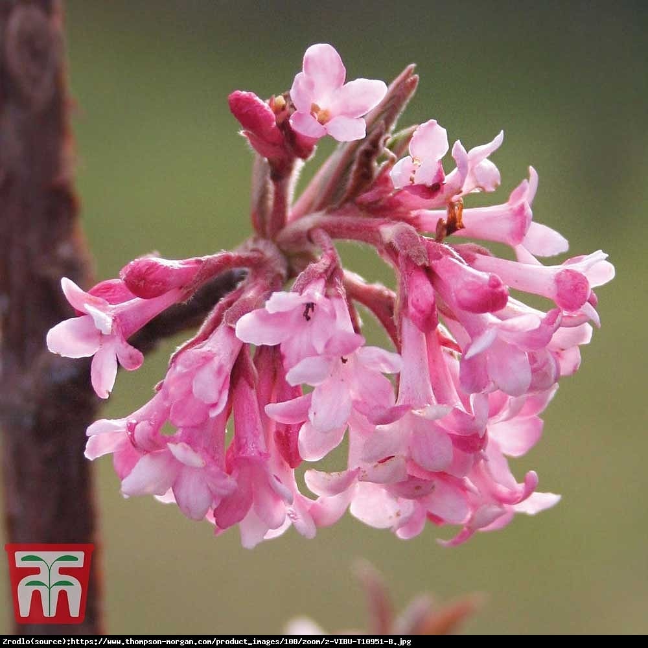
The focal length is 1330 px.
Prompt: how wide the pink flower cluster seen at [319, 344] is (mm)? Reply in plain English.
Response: Best guess: 52 millimetres.

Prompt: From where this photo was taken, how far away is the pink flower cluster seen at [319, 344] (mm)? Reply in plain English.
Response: Close to 130 millimetres.

